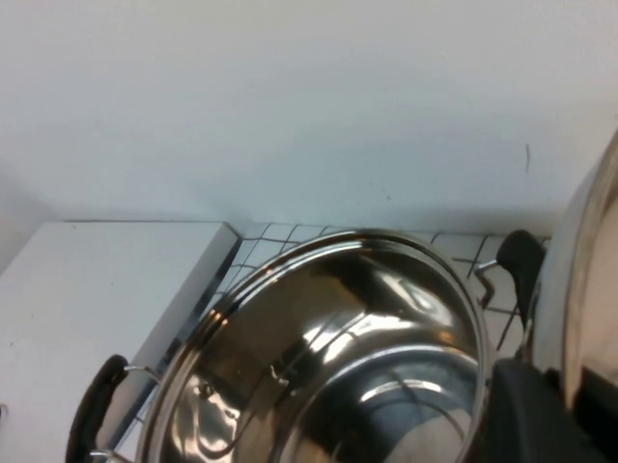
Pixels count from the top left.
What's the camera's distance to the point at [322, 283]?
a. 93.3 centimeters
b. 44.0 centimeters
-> b.
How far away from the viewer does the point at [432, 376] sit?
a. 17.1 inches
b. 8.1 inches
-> a.
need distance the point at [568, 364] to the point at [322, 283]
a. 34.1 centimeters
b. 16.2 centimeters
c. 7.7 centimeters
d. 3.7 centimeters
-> a.
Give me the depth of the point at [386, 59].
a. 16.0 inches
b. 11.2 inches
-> a.
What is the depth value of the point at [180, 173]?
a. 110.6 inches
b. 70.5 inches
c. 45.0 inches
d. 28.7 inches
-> d.
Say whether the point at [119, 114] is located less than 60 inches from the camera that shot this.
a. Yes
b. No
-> a.
